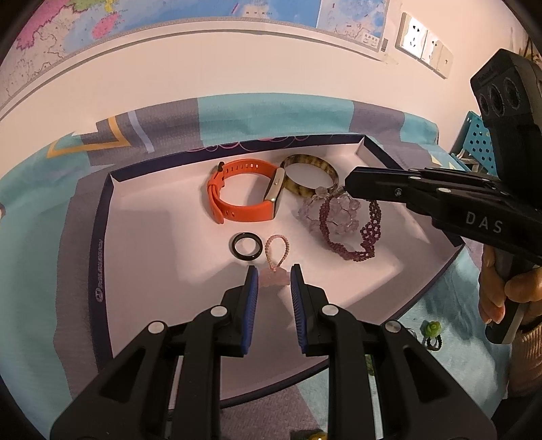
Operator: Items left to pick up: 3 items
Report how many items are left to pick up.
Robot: There are 3 items left to pick up.
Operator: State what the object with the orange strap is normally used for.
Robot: It is worn on the wrist, usually to tell the time or track activity.
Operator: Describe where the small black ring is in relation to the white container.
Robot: The small black ring is inside the white container.
Operator: Kindly provide the distance between the orange-strap watch at (237, 190) and the point at (166, 295). Use a full sentence.
Robot: The orange-strap watch at (237, 190) and the point at (166, 295) are 11.0 centimeters apart.
Operator: Which is farther away in this picture, the white box tray at (142, 237) or the point at (234, 310)? Use a full sentence.
Robot: Out of the white box tray at (142, 237) and the point at (234, 310), the one further from the camera is the white box tray at (142, 237).
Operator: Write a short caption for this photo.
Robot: Black gripper reaching into a tray of wrist accessories
Operator: Along the optical axis, what's the offset from the point at (247, 295) to the pink bead charm at (276, 261)? Use a full sentence.
Robot: Behind the point at (247, 295), at a greater camera distance, sits the pink bead charm at (276, 261), by 6.0 centimeters.
